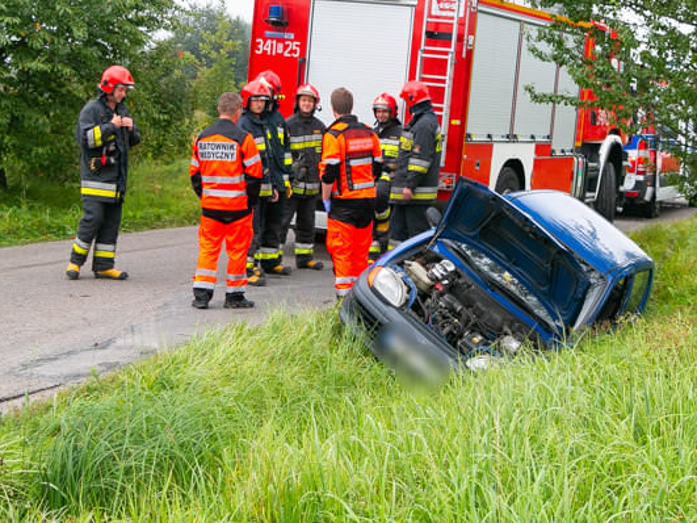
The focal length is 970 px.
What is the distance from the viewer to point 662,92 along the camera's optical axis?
308 inches

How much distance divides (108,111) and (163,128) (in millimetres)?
5927

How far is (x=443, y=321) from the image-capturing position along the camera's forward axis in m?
5.99

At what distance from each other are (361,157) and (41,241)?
4.73m

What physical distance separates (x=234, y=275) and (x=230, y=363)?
7.98 ft

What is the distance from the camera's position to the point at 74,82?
1276cm

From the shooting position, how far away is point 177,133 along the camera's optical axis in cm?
1556

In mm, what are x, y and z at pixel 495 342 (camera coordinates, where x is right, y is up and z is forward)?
(857, -471, 5629)

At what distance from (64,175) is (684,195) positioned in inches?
354

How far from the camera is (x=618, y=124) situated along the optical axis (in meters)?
8.29

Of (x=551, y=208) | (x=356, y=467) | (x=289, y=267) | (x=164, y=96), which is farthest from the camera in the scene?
(x=164, y=96)

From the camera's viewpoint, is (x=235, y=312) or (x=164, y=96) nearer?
(x=235, y=312)

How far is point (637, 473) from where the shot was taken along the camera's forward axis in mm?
3495

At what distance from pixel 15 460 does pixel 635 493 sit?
2446mm

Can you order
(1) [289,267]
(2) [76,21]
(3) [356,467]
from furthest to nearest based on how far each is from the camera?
(2) [76,21] > (1) [289,267] > (3) [356,467]

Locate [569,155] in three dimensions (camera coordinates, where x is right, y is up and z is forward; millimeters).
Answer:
(3229, 1548, 14075)

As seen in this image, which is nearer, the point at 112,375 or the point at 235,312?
the point at 112,375

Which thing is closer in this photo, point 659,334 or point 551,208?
point 659,334

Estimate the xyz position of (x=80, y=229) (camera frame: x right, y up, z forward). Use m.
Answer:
(-2.49, 0.30, 9.23)

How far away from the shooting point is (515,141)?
12.1m

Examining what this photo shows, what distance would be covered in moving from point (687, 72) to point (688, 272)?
278 cm

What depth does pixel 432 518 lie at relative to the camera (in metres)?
3.31

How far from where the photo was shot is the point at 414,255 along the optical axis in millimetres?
6598
